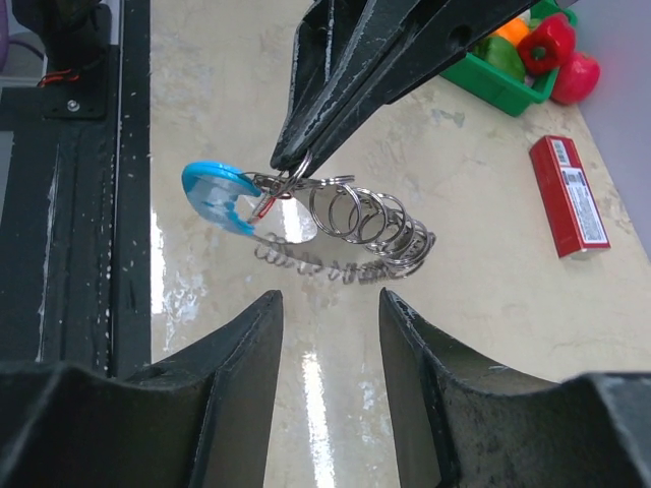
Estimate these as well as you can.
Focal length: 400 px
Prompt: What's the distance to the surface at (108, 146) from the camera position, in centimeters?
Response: 49.6 centimeters.

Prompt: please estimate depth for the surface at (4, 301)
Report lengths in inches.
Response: 15.9 inches.

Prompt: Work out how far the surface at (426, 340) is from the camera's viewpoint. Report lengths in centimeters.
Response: 9.5 centimeters.

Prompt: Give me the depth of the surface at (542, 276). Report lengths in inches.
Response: 21.8 inches.

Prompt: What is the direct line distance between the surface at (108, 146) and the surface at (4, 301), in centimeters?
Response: 21.1 centimeters.

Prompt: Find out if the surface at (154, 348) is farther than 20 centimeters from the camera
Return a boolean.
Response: True

